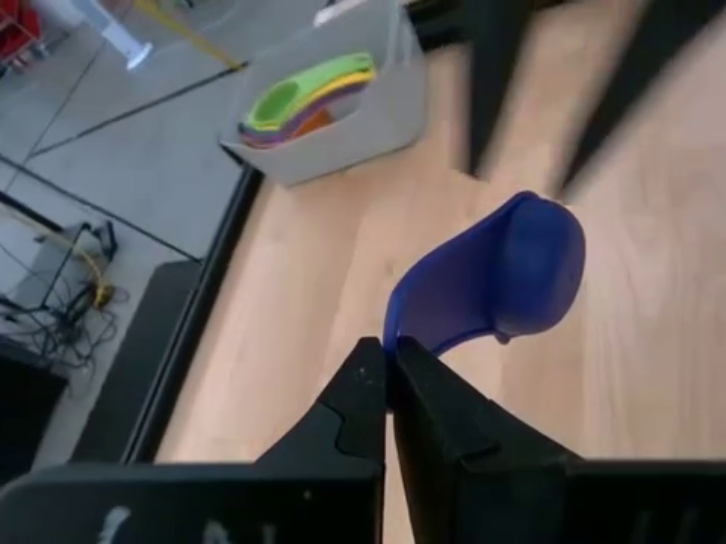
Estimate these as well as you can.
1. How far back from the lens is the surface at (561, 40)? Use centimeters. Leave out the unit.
42.1
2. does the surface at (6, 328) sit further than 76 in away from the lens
Yes.
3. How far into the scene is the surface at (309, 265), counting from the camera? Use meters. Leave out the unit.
0.449
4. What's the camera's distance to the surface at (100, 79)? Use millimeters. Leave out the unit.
4440
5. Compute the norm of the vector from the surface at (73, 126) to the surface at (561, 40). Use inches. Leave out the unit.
184.7
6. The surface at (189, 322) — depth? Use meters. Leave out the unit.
0.474
